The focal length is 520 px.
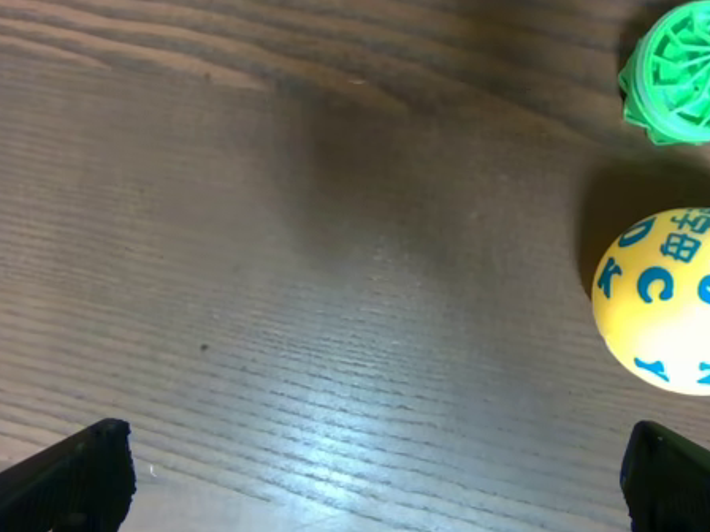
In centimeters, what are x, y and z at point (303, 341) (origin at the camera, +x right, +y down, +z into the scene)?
(-2.3, 3.3, 22.9)

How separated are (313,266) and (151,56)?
11.8 cm

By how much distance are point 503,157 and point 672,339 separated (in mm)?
98

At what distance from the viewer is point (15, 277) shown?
0.240 metres

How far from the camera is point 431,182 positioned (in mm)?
221

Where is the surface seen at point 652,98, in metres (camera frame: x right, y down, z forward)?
(0.112, -0.063, 0.189)

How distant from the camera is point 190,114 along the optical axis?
0.230 metres

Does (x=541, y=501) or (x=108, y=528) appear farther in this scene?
(x=541, y=501)

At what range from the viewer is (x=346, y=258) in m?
0.226

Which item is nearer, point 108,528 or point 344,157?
point 108,528

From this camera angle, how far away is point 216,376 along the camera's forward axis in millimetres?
233

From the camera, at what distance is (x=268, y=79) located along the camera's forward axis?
0.742ft

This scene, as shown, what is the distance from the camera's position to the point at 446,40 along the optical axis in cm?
21.8

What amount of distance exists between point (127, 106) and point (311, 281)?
0.114 metres

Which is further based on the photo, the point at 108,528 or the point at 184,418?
the point at 184,418

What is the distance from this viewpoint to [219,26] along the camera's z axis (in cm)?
22.7

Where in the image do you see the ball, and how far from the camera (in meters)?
[698, 303], 0.154 meters

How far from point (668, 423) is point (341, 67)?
0.208 m
